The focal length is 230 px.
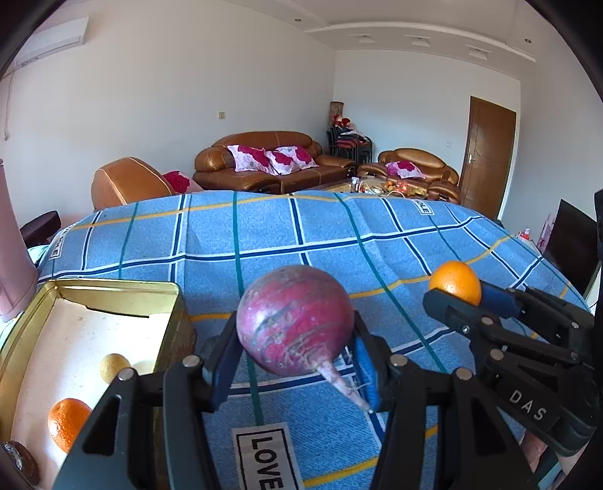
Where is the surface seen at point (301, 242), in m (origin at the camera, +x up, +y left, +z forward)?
(0.019, -0.008, 0.279)

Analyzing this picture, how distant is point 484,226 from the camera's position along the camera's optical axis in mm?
315

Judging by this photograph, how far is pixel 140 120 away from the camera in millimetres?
1578

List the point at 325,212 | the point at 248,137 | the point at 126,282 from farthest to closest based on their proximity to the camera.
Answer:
1. the point at 248,137
2. the point at 325,212
3. the point at 126,282

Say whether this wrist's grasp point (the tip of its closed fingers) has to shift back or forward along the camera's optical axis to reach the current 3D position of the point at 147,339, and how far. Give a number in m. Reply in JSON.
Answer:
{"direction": "forward", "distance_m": 0.034}

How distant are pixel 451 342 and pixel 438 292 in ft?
0.351

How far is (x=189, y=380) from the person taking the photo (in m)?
0.064

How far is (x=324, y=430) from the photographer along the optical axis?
12.1 centimetres

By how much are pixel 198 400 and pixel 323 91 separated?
4520 millimetres

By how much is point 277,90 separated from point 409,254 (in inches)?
134.81

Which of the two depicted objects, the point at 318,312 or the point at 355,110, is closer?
the point at 318,312

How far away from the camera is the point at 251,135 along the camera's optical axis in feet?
8.234

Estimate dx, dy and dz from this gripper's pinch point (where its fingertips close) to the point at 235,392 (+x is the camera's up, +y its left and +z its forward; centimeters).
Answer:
(-6.2, 4.2, 1.1)

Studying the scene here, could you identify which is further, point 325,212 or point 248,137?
point 248,137

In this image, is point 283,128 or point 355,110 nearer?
point 283,128

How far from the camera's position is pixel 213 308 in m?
0.208

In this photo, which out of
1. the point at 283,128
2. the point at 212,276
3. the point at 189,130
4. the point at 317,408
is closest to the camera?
the point at 317,408

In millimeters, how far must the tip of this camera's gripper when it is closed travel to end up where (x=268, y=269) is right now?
129

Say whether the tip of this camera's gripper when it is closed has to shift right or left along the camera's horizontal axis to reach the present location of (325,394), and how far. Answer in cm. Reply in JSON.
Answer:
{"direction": "right", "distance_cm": 2.3}

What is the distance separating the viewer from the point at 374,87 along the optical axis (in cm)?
310.5

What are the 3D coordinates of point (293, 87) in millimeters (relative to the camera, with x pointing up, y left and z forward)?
(2628, 29, 2843)

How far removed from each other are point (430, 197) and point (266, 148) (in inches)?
86.18

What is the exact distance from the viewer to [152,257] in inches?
9.37

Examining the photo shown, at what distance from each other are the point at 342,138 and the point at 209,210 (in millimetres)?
3824

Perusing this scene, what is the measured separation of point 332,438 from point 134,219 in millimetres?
338

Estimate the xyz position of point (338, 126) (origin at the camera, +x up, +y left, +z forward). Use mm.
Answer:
(2227, -749, 3417)

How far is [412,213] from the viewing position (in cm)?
33.3
